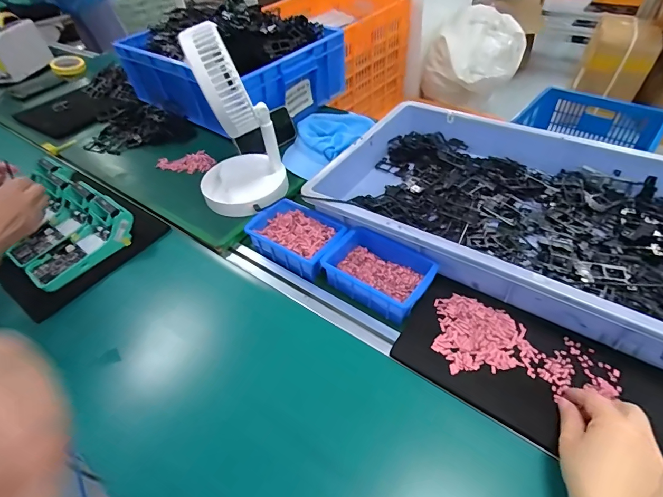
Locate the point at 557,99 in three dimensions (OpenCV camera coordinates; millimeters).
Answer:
(965, -636, 1585)

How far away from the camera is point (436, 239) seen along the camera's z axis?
506 millimetres

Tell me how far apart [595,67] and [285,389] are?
2.149 m

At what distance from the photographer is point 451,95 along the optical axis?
149.1cm

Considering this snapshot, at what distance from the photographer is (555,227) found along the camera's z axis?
0.581m

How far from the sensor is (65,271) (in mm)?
576

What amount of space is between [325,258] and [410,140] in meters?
0.360

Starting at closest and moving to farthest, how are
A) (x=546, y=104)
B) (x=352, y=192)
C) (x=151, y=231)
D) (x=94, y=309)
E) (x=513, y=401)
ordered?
(x=513, y=401) < (x=94, y=309) < (x=151, y=231) < (x=352, y=192) < (x=546, y=104)

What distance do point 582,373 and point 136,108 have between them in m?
1.020

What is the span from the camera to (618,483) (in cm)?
30.6

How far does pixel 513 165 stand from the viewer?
0.677 m

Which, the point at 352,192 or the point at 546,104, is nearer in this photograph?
the point at 352,192

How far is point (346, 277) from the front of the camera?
534mm

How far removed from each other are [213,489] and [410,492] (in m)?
0.357

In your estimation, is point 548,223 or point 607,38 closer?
point 548,223

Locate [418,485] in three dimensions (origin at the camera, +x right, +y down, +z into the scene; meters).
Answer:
(0.163, 0.446, 0.699)

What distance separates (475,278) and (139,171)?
0.738 m

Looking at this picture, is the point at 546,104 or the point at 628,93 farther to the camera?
the point at 628,93

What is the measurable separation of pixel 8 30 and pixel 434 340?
143.4cm

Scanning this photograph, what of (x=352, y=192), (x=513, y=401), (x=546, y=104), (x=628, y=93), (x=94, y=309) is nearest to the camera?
(x=513, y=401)

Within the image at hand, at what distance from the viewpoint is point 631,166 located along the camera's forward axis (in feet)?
1.979

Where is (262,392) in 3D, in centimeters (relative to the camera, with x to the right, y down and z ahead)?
(-12.9, 26.7, 69.1)

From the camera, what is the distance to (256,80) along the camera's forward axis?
2.280 feet
